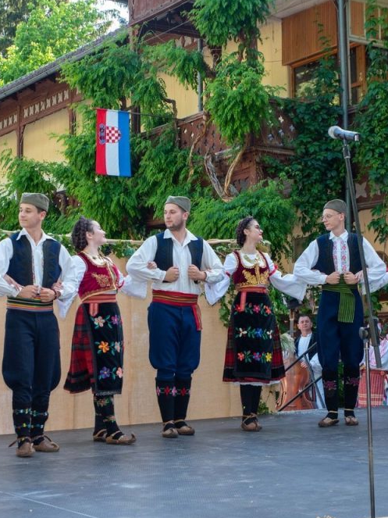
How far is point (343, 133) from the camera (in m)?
3.142
